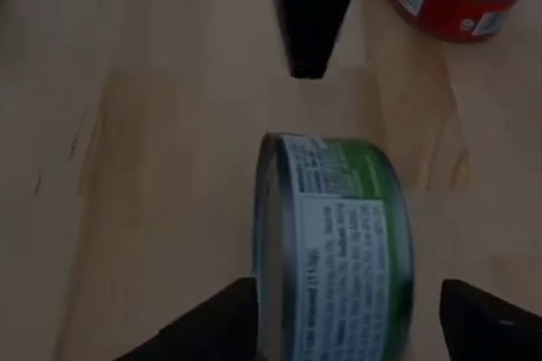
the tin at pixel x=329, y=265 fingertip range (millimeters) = 13
